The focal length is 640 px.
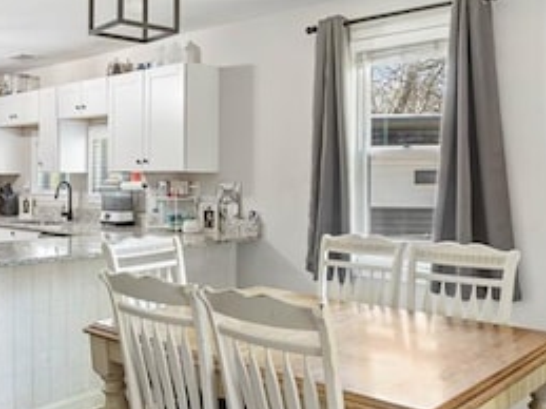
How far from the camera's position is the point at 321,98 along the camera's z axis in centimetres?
385

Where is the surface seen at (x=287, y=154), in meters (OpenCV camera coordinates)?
(0.09, -0.33, 4.21)

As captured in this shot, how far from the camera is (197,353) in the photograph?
6.65 feet

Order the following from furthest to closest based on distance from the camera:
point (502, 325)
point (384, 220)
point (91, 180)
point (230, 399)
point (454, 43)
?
point (91, 180)
point (384, 220)
point (454, 43)
point (502, 325)
point (230, 399)

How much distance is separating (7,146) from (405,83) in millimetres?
4238

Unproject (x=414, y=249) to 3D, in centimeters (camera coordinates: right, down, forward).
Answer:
(60, 19, 281)

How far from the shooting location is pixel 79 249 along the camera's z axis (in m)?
3.48

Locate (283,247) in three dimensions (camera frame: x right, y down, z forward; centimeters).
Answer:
(6, 28, 427)

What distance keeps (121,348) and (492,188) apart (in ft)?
6.45

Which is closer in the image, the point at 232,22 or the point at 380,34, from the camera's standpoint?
the point at 380,34

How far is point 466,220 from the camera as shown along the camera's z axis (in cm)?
324

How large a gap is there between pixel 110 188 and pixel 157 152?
96 cm

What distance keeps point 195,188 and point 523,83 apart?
2.48 m

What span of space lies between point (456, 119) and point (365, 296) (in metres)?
1.04

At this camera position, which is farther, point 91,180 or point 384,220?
point 91,180

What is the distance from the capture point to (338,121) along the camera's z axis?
3.79 meters

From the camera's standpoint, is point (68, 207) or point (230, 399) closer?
point (230, 399)

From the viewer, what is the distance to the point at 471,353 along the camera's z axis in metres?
2.08

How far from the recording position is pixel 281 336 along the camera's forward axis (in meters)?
1.69

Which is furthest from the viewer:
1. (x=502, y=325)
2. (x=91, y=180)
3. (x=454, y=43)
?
(x=91, y=180)

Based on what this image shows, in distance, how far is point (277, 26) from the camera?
4236mm

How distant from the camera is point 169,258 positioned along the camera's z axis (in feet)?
9.44

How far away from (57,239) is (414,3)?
2.58 metres
